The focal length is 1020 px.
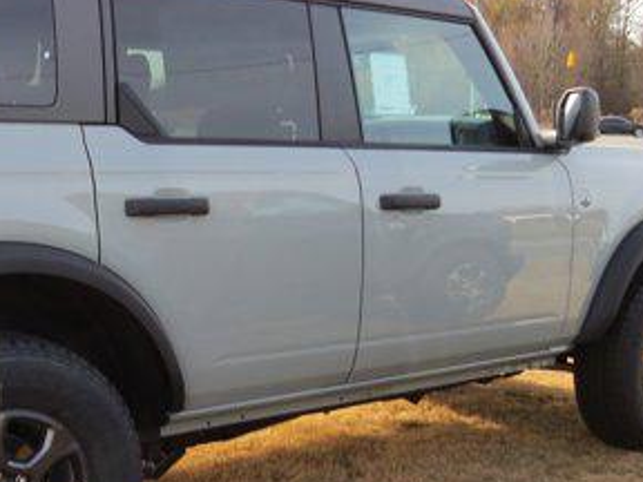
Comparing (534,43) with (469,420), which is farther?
(534,43)

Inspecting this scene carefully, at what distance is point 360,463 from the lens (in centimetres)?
437

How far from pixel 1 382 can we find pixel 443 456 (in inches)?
96.0

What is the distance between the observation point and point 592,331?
444 cm

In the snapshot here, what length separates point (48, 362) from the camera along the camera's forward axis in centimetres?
272

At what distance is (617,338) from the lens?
4538mm

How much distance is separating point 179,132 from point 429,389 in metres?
1.51

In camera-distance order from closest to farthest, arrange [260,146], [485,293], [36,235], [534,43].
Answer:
[36,235]
[260,146]
[485,293]
[534,43]

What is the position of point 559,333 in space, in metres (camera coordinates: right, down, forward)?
(0.96, 0.38, 4.32)

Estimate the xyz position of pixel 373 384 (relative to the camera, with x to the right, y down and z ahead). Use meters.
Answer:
(0.18, 0.52, 3.72)

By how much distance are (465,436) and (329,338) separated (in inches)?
66.3

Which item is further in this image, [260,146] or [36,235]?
[260,146]

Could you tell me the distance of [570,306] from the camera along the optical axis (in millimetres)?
4321

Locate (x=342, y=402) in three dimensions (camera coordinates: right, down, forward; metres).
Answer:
(0.07, 0.57, 3.64)

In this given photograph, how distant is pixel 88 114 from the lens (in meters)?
2.89

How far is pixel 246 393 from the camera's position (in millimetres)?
3307

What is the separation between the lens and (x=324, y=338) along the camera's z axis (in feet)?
11.3

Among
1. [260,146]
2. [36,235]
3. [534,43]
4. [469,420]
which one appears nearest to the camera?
[36,235]

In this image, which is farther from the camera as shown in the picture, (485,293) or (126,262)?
(485,293)

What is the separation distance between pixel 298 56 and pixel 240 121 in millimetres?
378

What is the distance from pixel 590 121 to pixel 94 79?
211cm

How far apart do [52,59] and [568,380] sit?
165 inches

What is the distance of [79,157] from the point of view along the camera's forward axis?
281 cm
